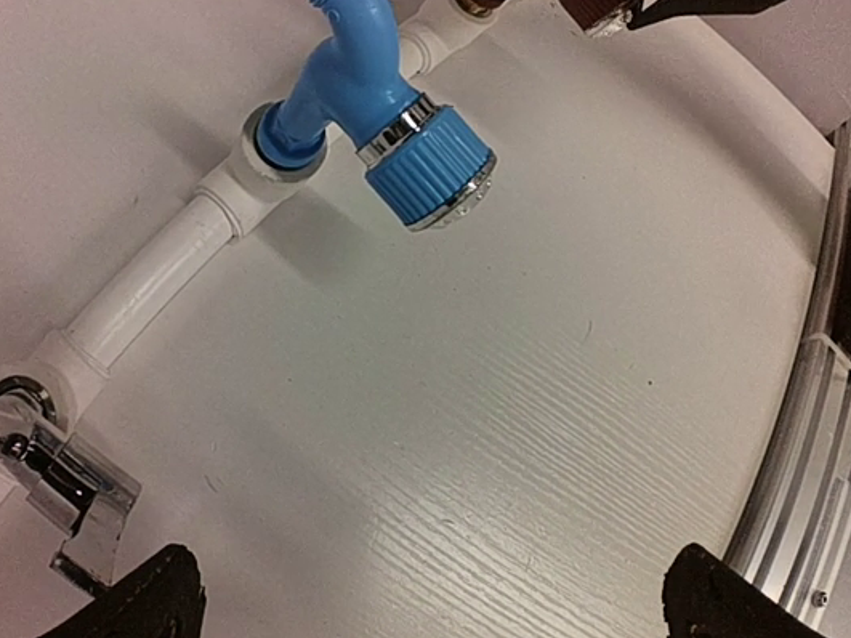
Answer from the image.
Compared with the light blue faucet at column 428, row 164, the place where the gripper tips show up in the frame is lower.
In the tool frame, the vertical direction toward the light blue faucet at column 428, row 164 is up.
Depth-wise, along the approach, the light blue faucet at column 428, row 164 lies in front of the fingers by 10.4 centimetres.
